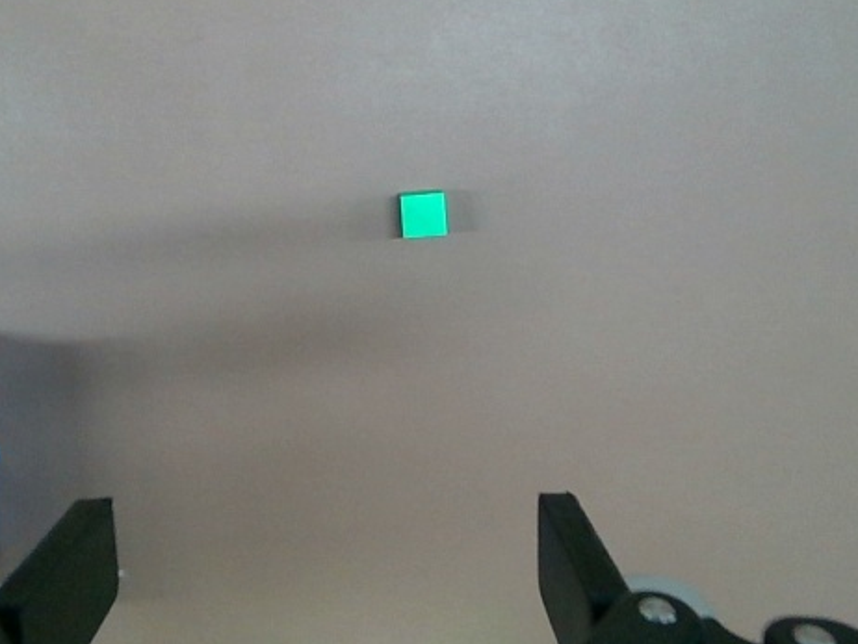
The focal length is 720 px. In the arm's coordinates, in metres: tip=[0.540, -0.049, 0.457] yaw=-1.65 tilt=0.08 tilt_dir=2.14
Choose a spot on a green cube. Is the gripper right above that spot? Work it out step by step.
Green cube: at (422, 216)
Spot straight below the gripper: (394, 225)
Offset right in the image: about 0.024 m
Offset up in the image: about 0.012 m
Image right, in the arm's axes = (cos(yaw), sin(yaw)) = (cos(-1.65), sin(-1.65)) = (-0.079, -0.997)
Image up, in the arm's axes = (-sin(yaw), cos(yaw)) = (0.997, -0.079)
Move = offset right * image right + offset up * image up = 0.024 * (-0.079, -0.997) + 0.012 * (0.997, -0.079) = (0.010, -0.025) m
Target = tip + move = (0.540, -0.049) + (0.010, -0.025) = (0.550, -0.074) m
Length of the move = sqrt(0.010^2 + (-0.025)^2) = 0.027 m
Lined up (within 0.02 m)? 0.027 >= 0.02, so no
